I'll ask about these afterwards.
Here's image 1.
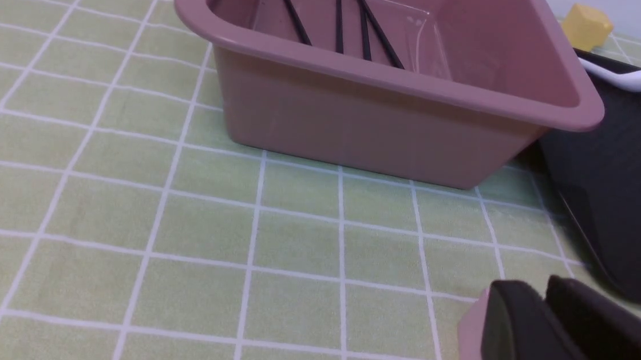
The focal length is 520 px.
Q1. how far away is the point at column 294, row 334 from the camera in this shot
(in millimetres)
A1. 237

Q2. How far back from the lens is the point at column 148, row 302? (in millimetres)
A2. 230

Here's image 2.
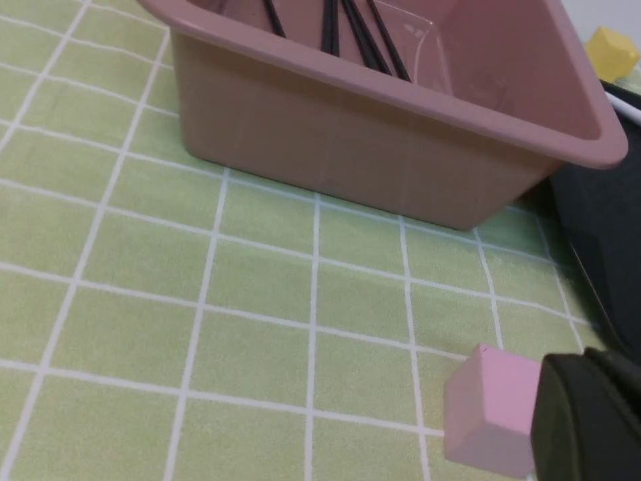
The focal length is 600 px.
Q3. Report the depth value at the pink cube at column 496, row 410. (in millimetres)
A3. 222

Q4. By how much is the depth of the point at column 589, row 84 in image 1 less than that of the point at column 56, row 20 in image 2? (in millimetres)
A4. 50

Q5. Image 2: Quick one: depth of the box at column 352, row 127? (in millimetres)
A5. 267

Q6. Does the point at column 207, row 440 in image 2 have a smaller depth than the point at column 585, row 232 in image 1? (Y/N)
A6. Y

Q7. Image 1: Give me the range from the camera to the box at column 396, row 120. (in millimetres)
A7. 278

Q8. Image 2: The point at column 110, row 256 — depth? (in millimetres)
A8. 251

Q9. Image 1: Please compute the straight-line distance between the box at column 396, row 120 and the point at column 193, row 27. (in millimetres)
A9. 113

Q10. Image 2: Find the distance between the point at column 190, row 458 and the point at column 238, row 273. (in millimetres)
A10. 84

